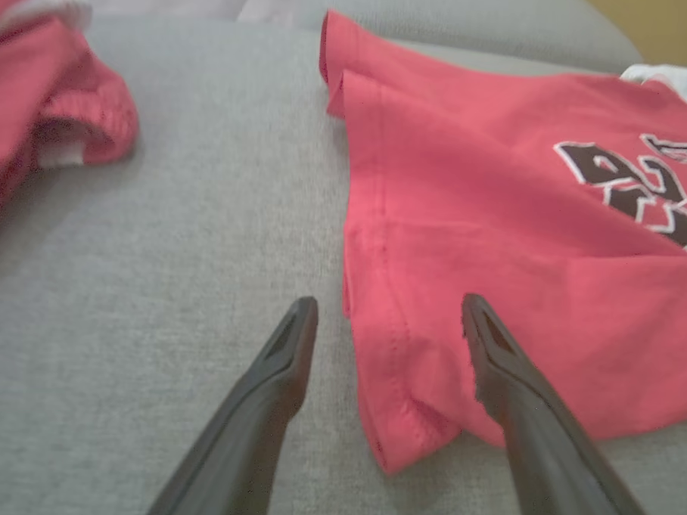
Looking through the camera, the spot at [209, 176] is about 18.8 centimeters away.
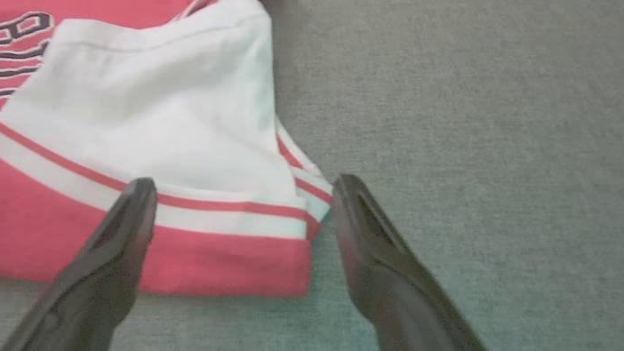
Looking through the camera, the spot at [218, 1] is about 22.3 centimeters away.
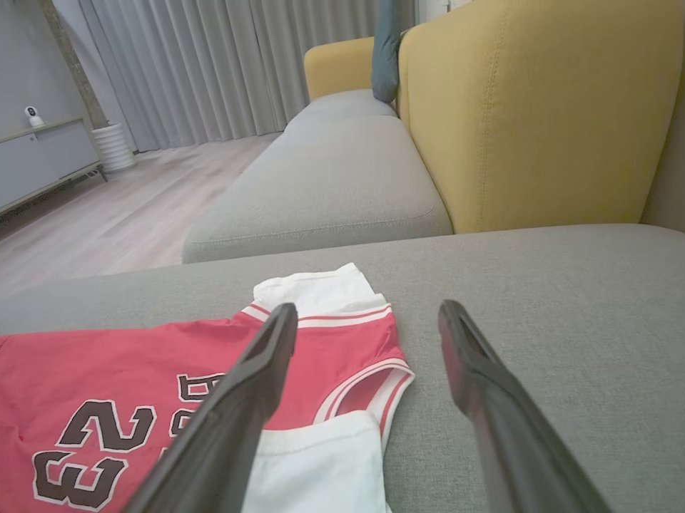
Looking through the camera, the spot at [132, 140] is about 399.5 centimeters away.
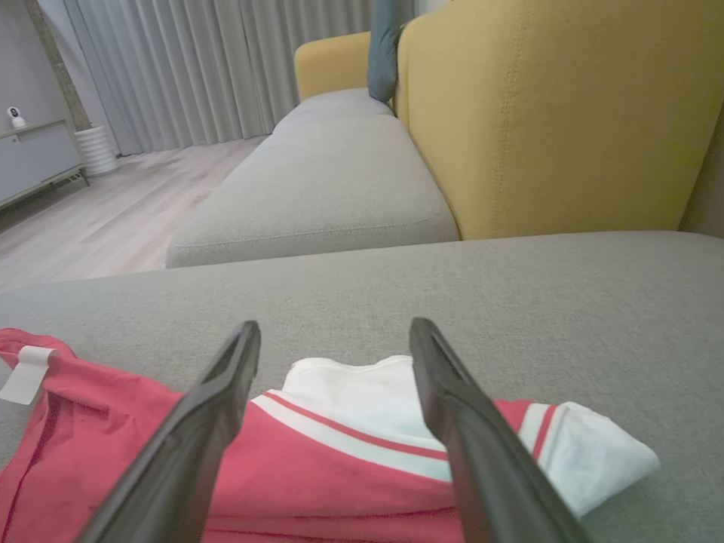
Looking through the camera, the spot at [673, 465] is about 21.3 centimeters away.
